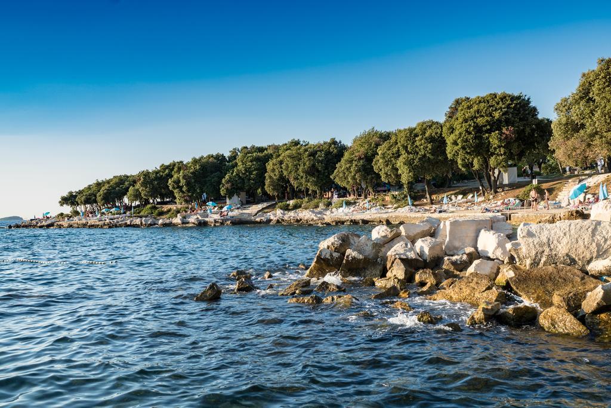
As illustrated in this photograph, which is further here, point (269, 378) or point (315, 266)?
point (315, 266)

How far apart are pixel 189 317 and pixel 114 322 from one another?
211 centimetres

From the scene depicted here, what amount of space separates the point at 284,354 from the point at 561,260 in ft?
33.7

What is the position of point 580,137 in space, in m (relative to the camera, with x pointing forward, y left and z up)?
(38.41, -24.54, 5.92)

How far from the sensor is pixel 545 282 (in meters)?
12.7

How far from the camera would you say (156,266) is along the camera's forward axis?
2414 cm

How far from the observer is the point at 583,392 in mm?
7293

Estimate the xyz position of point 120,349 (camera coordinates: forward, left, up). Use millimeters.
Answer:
(10148, 4372, -3436)

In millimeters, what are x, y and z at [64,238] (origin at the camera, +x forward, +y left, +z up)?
(54312, 30483, -4371)

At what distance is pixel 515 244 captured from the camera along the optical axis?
15430 millimetres

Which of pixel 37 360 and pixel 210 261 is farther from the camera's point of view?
pixel 210 261

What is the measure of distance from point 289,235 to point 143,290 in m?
24.7

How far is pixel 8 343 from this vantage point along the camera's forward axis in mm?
10852

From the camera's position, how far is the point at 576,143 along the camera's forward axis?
128 ft

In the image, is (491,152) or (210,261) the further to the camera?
(491,152)

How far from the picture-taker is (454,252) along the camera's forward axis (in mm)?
18234

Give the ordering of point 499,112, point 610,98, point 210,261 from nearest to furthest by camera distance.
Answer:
point 210,261, point 610,98, point 499,112

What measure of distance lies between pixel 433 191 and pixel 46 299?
205 ft

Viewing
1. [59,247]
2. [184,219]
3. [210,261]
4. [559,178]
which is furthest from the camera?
[184,219]

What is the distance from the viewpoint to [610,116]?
32562mm

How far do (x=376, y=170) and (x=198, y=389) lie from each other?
194 feet

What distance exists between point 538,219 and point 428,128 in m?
29.5

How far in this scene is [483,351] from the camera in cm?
925
